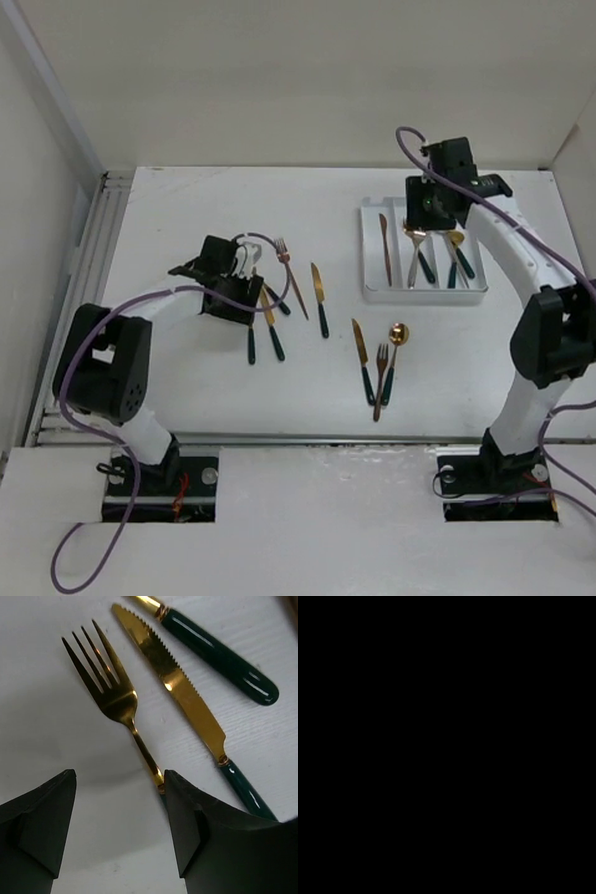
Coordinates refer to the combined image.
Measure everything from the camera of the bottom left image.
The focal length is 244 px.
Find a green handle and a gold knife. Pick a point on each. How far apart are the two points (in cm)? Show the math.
Green handle: at (219, 658), depth: about 13.5 cm
Gold knife: at (176, 683), depth: about 14.4 cm
Offset across the image: about 2.6 cm
Depth offset = 14.4 - 13.5 = 0.9 cm
Total distance = sqrt(offset across the image^2 + depth offset^2) = sqrt(2.6^2 + 0.9^2) = 2.8 cm
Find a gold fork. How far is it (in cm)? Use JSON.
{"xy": [113, 689], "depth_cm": 14.3}
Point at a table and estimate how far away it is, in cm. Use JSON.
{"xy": [120, 801], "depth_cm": 17.3}
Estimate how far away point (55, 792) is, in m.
0.11
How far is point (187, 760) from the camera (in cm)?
16.5
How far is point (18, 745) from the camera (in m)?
0.15
